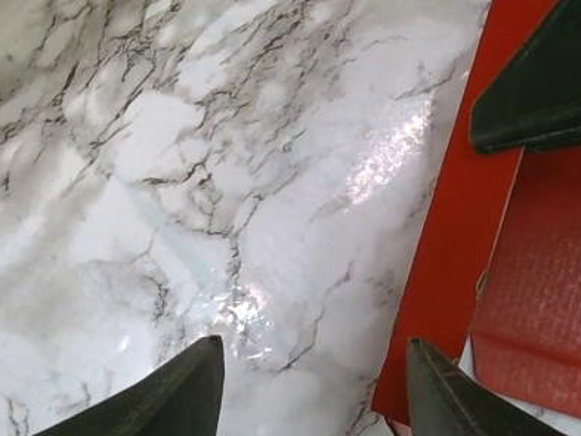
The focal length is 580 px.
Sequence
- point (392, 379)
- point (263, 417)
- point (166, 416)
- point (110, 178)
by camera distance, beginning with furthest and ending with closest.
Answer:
point (110, 178) → point (263, 417) → point (392, 379) → point (166, 416)

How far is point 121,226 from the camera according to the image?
0.25 m

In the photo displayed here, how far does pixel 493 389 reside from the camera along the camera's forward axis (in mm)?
226

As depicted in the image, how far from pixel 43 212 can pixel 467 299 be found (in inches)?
7.33

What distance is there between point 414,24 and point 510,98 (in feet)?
0.40

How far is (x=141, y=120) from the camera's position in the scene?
0.846 ft

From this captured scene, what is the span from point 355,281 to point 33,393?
0.14 metres

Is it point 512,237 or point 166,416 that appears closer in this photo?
point 166,416

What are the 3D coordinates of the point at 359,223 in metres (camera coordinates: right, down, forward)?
(0.029, 0.003, 0.243)

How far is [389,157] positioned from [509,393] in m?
0.11

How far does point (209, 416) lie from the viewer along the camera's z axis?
13.0 centimetres

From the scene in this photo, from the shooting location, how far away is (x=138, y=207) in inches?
9.92

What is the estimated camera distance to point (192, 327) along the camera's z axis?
242 mm

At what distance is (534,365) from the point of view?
226 mm

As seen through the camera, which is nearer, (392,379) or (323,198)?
(392,379)

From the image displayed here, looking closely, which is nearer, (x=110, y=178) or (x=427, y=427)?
(x=427, y=427)

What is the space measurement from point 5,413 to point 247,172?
0.14 metres

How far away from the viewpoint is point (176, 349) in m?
0.24

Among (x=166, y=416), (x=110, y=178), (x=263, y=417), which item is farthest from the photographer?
(x=110, y=178)

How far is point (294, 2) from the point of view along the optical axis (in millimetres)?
261

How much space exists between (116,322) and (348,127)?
0.13m

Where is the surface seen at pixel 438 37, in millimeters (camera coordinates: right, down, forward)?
(64, -77, 253)

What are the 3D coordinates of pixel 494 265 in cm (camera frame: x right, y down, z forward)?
(8.5, 1.9, 23.4)
